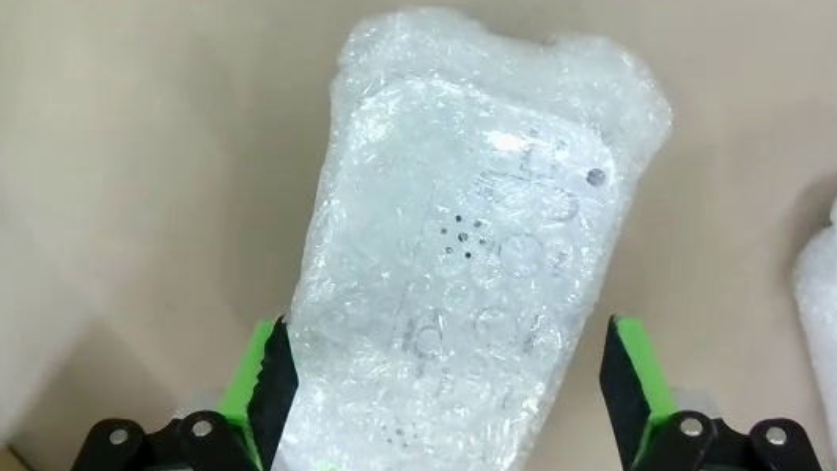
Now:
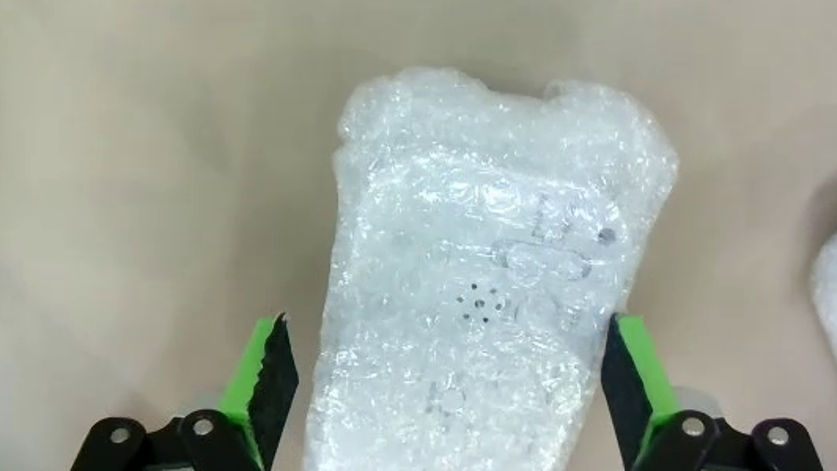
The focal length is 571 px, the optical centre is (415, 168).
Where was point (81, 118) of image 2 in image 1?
[85, 27]
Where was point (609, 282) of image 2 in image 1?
[596, 226]
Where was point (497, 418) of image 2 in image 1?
[474, 362]
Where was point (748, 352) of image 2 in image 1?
[724, 341]
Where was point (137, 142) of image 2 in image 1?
[139, 55]
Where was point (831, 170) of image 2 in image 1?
[822, 168]
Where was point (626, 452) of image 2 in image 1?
on the gripper
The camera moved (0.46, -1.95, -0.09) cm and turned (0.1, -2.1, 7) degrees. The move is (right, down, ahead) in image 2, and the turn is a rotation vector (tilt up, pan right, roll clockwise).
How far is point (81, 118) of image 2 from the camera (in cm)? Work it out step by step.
Same point in image 1: (85, 27)
Lens distortion: too large to triangulate
Depth by eye: about 19.7 cm
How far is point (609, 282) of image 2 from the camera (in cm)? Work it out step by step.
Same point in image 1: (596, 226)
Lens distortion: too large to triangulate
Depth by eye: about 13.5 cm
